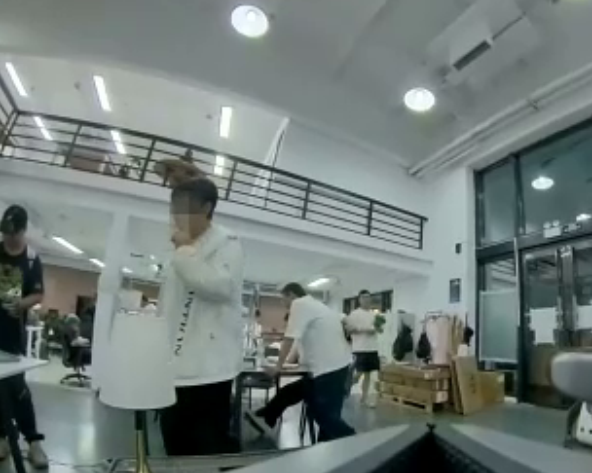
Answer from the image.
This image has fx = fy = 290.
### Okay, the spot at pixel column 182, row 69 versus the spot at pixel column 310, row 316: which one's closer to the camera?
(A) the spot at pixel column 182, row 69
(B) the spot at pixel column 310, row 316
B

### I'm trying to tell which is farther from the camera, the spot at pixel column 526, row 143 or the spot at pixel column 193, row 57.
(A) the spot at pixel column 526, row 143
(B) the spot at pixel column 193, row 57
B

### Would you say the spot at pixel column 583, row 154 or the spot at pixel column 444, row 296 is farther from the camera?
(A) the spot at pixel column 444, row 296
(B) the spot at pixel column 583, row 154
A

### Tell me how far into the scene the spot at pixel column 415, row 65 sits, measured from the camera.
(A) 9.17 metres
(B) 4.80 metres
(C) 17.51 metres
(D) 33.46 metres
B

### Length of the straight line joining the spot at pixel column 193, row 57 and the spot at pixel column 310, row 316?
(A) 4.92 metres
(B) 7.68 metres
A

